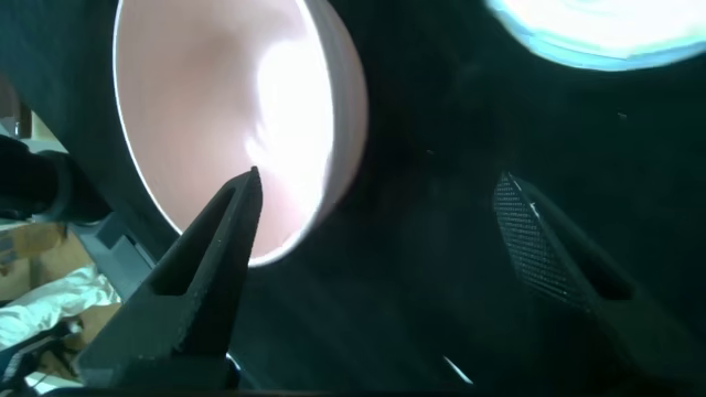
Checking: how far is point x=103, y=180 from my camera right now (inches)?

15.2 in

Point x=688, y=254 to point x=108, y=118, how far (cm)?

43.5 cm

